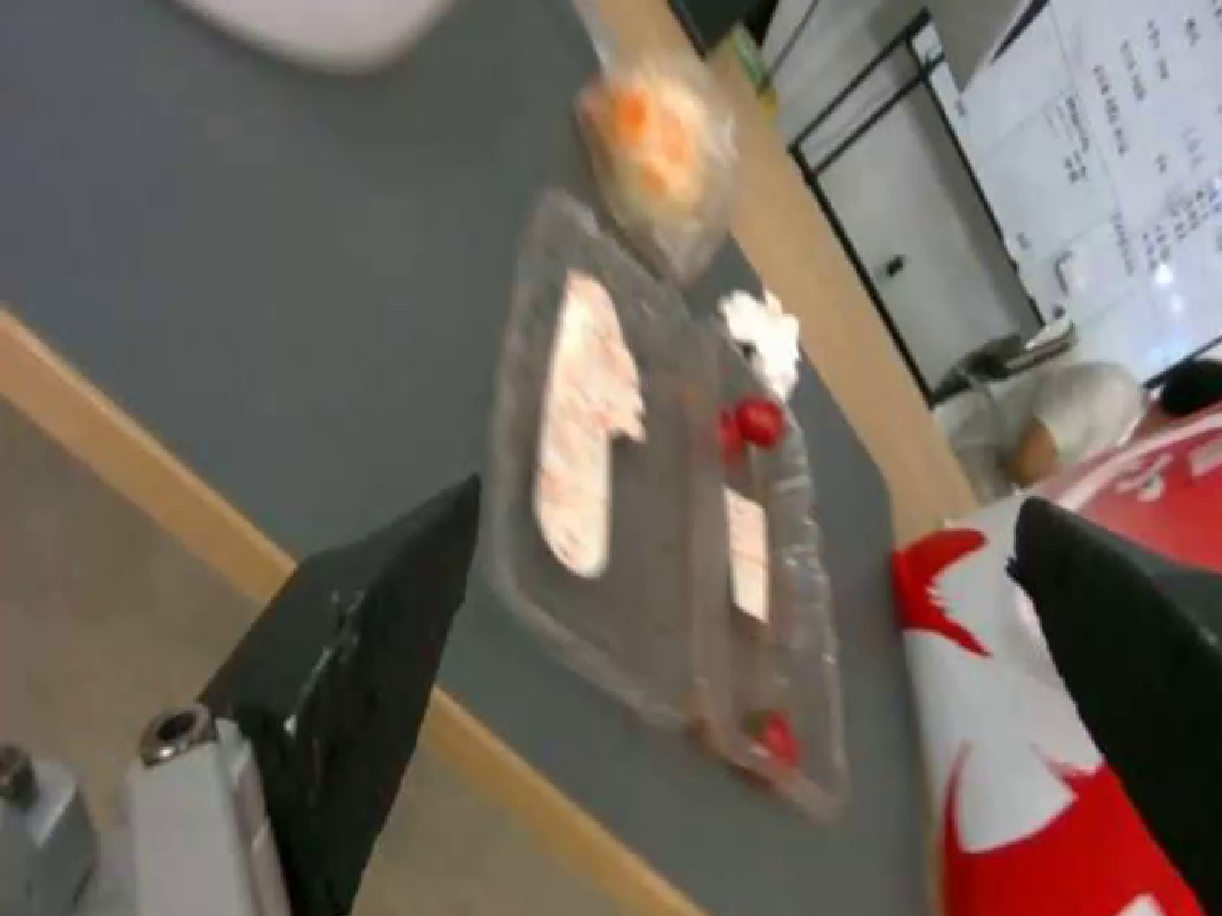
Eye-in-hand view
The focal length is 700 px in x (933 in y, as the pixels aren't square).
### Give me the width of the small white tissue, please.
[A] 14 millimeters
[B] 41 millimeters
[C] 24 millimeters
B

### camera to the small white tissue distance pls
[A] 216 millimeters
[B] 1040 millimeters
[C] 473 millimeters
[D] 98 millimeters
C

